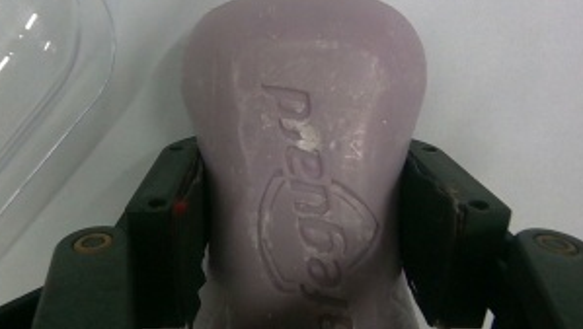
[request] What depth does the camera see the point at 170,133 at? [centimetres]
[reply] 11.0
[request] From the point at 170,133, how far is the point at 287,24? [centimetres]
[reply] 5.0
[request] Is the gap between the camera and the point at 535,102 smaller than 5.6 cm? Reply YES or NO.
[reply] NO
